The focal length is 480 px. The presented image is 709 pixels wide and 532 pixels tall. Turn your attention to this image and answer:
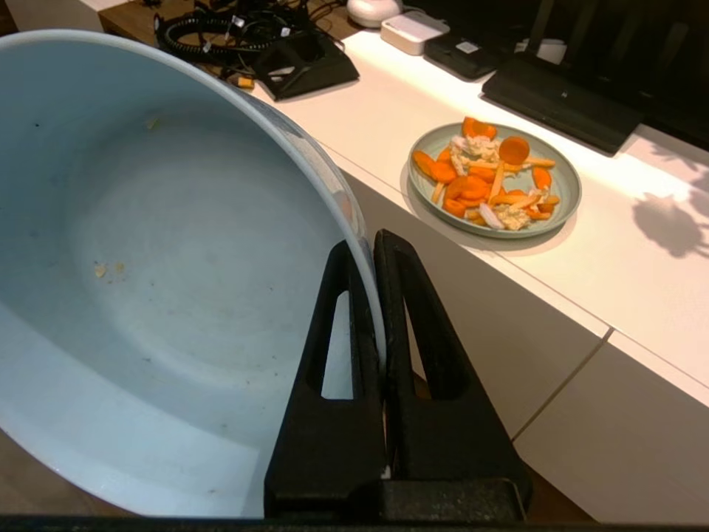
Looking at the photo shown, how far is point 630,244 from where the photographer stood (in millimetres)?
533

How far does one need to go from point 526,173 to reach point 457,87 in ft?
0.707

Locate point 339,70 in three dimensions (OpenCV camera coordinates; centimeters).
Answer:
(-2.3, -28.3, 68.7)

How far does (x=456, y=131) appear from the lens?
1.999ft

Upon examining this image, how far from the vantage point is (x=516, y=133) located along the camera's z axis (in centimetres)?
60.7

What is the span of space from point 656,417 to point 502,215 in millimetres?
241

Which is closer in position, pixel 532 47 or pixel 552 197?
pixel 552 197

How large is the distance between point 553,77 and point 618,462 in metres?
0.515

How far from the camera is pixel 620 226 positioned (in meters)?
0.549

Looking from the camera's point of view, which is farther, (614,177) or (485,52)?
(485,52)

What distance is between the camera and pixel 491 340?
1.860ft

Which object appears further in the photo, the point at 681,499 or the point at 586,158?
the point at 586,158

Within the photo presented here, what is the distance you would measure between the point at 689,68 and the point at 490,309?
431 mm

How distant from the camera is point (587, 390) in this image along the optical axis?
50.4 centimetres

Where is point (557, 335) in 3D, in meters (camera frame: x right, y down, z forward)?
(0.204, 0.071, 0.489)

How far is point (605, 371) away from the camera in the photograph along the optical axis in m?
0.471

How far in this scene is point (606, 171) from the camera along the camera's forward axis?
24.17 inches
